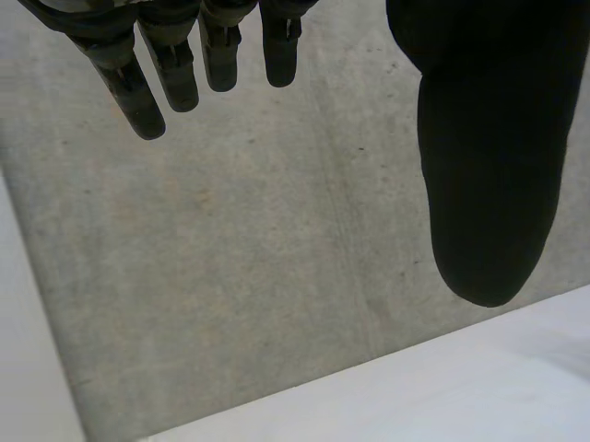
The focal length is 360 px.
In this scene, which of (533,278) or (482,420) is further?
(533,278)

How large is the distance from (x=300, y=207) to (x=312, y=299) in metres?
0.184

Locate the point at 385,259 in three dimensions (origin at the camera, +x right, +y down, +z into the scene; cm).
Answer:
(18.4, 7.2, 74.2)

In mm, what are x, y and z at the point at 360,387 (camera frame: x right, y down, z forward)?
(117, 295, 651)

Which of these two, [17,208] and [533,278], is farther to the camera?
[533,278]

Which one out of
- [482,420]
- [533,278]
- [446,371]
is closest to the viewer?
[482,420]

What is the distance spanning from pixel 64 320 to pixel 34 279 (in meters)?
0.090

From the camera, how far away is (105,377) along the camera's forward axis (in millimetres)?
659

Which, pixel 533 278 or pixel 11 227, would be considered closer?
pixel 11 227

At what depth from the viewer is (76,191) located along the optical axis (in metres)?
0.643

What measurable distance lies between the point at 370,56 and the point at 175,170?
0.444 metres

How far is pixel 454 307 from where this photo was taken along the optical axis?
771 millimetres

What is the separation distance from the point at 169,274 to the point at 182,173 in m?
0.190

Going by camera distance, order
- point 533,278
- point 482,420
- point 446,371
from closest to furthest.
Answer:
1. point 482,420
2. point 446,371
3. point 533,278

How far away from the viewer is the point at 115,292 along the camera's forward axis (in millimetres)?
658

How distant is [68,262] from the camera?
0.644 meters

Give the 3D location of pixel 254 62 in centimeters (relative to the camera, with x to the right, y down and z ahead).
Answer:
(-7.8, -30.9, 68.6)

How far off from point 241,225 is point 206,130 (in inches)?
7.45

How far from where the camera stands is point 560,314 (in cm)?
72.5

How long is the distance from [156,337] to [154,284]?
0.101 metres

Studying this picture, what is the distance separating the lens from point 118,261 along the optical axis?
65.8 cm

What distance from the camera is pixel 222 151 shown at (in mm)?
681

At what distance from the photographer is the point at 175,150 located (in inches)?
26.28
